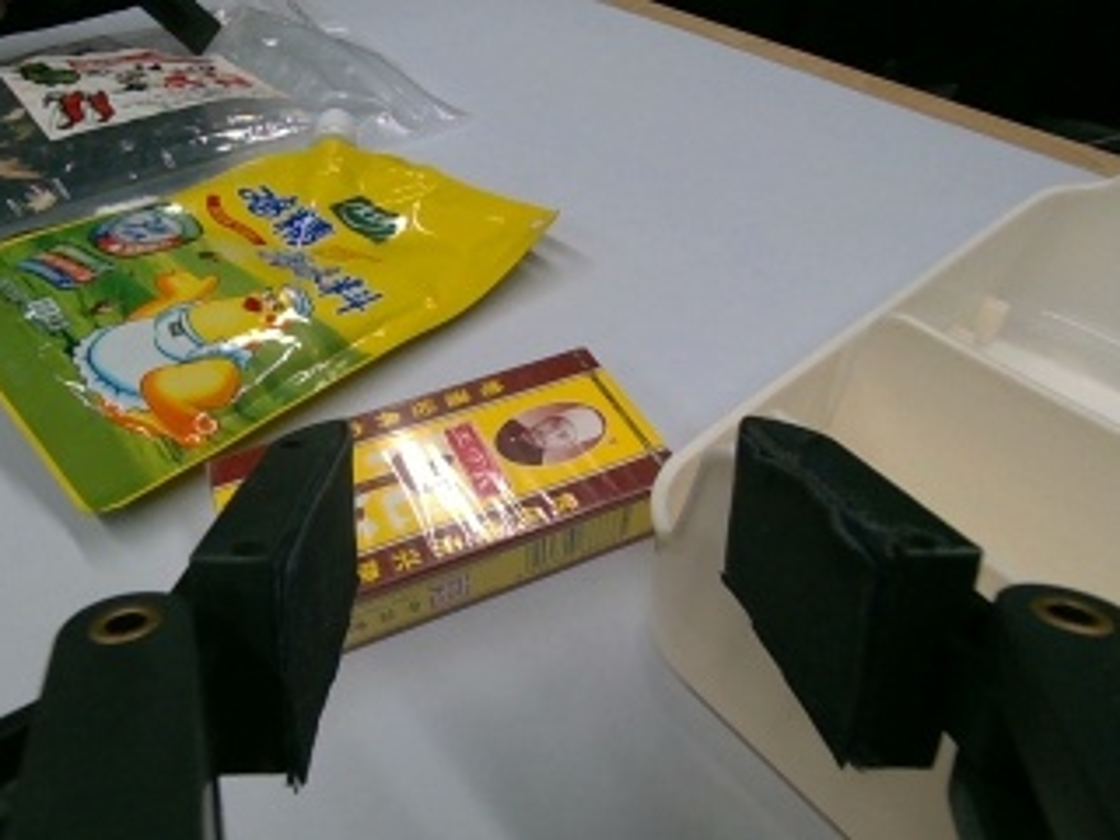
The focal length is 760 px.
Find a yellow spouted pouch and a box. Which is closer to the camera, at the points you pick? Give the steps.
Yellow spouted pouch: at (152, 323), depth ≈ 25.9 cm
Box: at (488, 509), depth ≈ 19.9 cm
Depths: 19.9 < 25.9
Closer: box
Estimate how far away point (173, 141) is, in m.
0.360
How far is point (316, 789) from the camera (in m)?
0.175
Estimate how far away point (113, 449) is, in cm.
22.6
